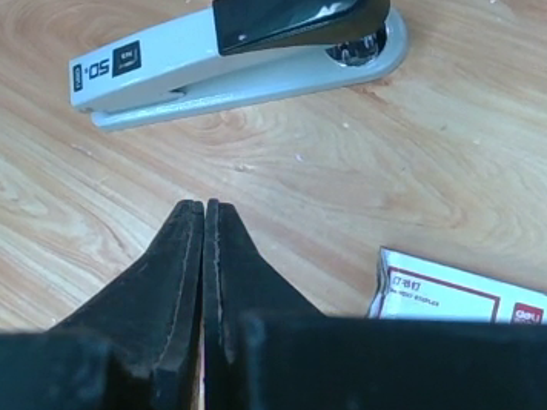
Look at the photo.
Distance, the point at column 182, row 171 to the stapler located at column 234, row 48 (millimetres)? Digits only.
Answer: 77
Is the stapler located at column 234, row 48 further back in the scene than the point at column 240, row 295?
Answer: Yes
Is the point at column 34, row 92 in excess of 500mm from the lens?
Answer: No
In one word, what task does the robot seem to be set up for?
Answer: Grasping
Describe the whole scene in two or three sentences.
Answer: A white stapler with a black handle end lies on a light wood-grain surface near the top of the view. A small white box with red markings and the word "staples" sits at the lower right. The dark fingers of a gripper reach in from the bottom edge.
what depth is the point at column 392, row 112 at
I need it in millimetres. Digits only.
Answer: 291
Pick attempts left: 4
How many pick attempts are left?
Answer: 4 attempts
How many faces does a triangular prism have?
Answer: Five faces
